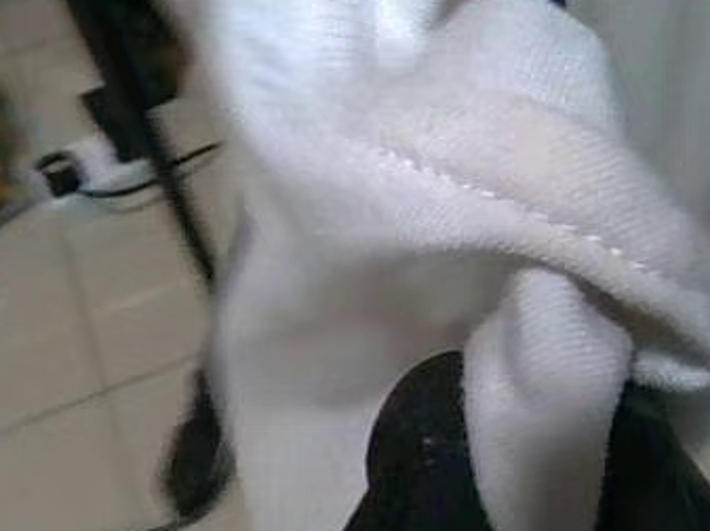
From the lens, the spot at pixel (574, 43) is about 73 mm away.
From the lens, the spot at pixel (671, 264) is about 62 mm away.
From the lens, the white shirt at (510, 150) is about 64 mm away.
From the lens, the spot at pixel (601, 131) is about 66 mm away.
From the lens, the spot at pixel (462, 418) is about 64 mm away.
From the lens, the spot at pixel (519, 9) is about 73 mm away.
